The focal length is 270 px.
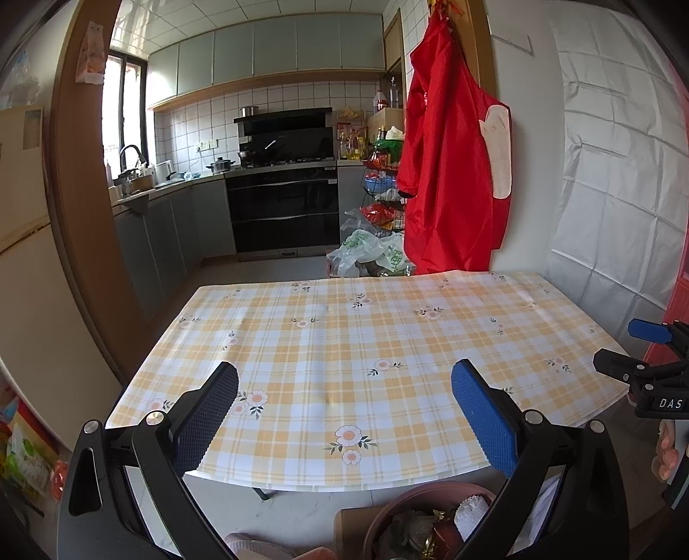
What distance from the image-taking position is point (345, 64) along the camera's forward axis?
167.6cm

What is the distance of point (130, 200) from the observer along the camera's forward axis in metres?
1.060

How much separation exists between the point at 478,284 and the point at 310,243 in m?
1.658

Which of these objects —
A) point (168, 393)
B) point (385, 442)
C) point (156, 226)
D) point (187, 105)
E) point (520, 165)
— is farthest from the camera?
point (187, 105)

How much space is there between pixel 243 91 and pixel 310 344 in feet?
8.604

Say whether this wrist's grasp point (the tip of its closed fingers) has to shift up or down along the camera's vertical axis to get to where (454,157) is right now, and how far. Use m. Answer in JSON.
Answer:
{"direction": "up", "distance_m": 0.394}

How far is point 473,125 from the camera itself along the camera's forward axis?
0.582 meters

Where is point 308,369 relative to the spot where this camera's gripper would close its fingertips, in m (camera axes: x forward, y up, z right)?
(0.351, -0.123, -0.065)

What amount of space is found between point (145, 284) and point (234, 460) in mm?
1418

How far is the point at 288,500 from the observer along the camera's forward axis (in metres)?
0.604

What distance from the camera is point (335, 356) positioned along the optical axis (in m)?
0.510

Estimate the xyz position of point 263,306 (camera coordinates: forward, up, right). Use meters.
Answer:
(0.681, -0.054, -0.210)

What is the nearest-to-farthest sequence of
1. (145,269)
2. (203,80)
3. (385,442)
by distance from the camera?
(385,442), (145,269), (203,80)

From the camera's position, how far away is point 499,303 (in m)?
0.647

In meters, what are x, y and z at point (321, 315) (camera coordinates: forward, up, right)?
(0.641, -0.070, -0.051)

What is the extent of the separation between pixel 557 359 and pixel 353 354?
1.538 feet

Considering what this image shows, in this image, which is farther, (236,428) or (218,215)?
(218,215)

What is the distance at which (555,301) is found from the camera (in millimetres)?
628

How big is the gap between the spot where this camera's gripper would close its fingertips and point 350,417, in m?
0.307

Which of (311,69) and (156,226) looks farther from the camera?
(311,69)

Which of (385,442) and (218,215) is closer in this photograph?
(385,442)

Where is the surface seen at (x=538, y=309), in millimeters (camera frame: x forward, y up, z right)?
(602, -67, 560)

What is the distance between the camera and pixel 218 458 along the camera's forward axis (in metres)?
0.304

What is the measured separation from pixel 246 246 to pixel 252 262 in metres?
0.149

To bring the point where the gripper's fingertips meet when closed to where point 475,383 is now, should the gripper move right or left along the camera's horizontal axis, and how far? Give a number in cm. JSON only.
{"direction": "right", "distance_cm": 5.1}

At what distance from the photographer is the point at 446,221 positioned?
2.357 feet

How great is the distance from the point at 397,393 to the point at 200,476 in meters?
0.353
